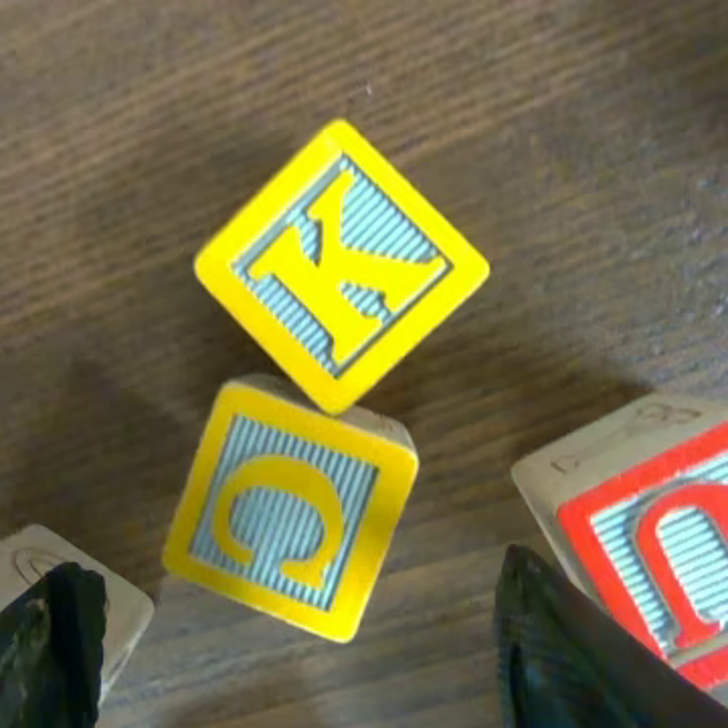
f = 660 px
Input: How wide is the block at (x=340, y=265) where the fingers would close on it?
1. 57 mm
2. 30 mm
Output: 2. 30 mm
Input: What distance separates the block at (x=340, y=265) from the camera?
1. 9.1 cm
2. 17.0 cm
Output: 1. 9.1 cm
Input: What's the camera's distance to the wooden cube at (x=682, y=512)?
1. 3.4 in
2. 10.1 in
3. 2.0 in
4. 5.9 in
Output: 1. 3.4 in
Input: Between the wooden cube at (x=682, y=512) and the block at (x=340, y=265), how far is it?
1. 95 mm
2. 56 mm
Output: 2. 56 mm
